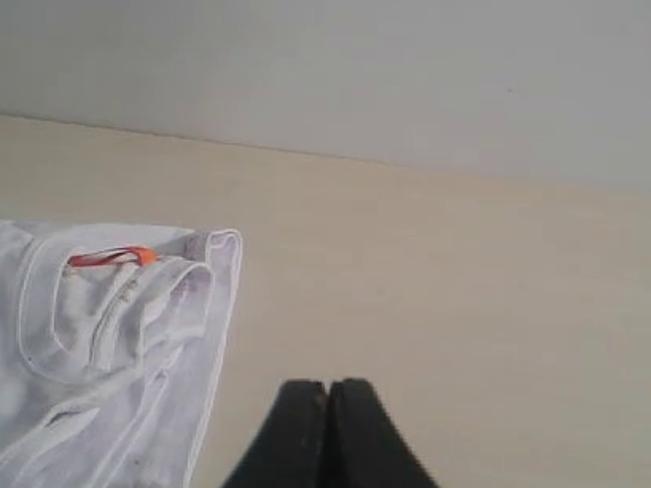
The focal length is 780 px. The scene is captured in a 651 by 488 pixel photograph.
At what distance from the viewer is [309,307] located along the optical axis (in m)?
0.496

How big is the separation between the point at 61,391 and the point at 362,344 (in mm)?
173

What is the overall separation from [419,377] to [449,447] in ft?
0.173

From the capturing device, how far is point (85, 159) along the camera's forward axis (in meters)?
0.644

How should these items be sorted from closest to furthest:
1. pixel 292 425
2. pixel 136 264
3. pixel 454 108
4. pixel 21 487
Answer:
pixel 292 425, pixel 21 487, pixel 136 264, pixel 454 108

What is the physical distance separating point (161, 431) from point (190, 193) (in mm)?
257

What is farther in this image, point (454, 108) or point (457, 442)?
point (454, 108)

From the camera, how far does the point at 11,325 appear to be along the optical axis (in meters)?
0.422

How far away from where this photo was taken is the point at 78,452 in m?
0.374

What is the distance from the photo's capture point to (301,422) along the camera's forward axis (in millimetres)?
101

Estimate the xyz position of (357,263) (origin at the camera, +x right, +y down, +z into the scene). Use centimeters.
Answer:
(2.2, 1.3, 54.9)

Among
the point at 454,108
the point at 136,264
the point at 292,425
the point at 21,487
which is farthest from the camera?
the point at 454,108

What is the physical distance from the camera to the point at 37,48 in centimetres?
68.4

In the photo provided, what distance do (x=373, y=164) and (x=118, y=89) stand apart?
23.6cm

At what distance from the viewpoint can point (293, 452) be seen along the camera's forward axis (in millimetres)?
93

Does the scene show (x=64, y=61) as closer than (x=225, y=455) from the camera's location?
No

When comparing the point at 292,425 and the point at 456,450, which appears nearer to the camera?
the point at 292,425

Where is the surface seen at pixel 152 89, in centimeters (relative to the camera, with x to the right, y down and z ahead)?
(-15.4, -13.7, 69.2)

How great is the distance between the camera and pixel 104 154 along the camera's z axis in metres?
0.657

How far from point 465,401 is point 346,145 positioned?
1.053 ft

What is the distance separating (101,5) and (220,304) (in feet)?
1.045

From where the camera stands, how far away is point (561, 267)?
57.1 cm

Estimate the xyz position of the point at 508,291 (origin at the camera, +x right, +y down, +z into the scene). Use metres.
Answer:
(0.125, 0.032, 0.537)
